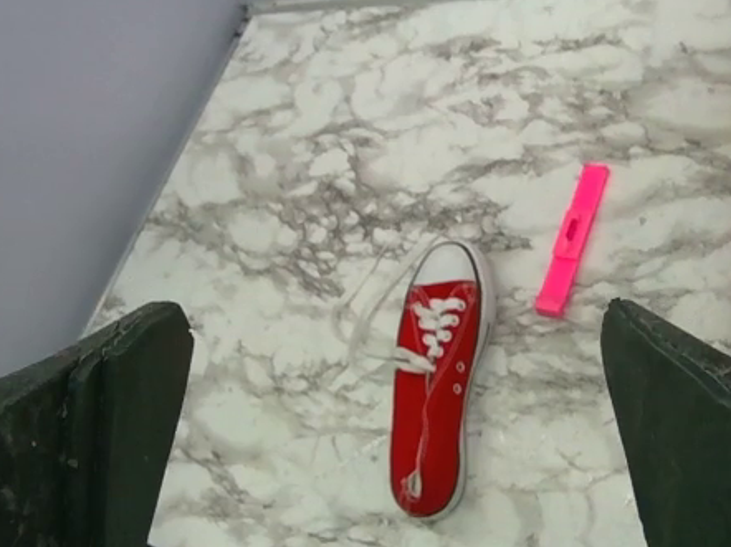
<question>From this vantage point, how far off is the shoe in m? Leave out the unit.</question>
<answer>0.652</answer>
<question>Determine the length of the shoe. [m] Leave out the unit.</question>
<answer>0.249</answer>
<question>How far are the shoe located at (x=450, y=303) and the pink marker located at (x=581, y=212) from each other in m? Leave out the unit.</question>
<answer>0.151</answer>
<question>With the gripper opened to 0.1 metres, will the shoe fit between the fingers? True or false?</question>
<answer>true</answer>
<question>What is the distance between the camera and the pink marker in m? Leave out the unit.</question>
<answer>0.676</answer>
